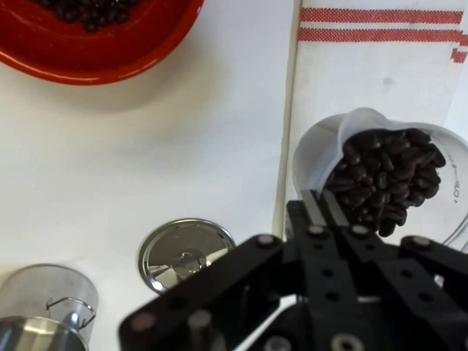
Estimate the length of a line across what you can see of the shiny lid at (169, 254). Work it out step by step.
Actual span ~ 8.8 cm
Opposite edges: (139, 272), (218, 225)
Span in pixels = sqrt((218 - 139)**2 + (272 - 225)**2) = 92 px
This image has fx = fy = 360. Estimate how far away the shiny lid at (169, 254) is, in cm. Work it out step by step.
Depth = focal length * actual span / span in pixels = 360 * 8.8 / 92 = 34.4 cm
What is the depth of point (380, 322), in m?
0.089
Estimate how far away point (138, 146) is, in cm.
29.8
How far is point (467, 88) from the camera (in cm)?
33.8
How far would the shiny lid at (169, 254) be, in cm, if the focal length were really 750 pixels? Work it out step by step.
Depth = focal length * actual span / span in pixels = 750 * 8.8 / 92 = 71.7 cm
